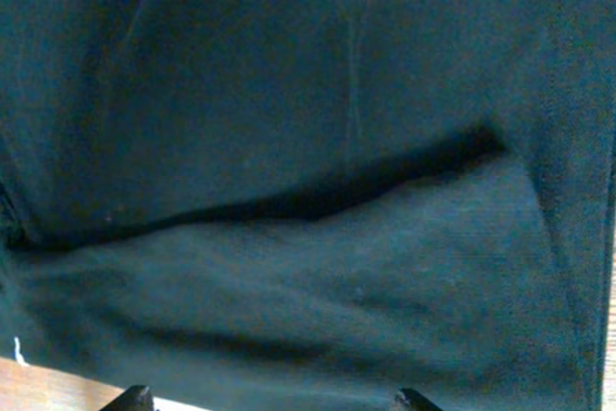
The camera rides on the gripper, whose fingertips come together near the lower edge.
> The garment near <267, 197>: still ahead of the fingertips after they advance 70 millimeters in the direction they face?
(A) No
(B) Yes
B
